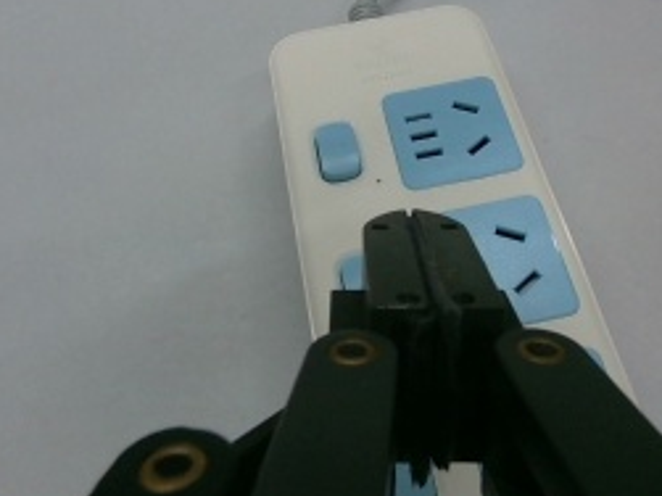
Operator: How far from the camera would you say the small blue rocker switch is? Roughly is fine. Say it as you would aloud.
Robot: sixteen centimetres
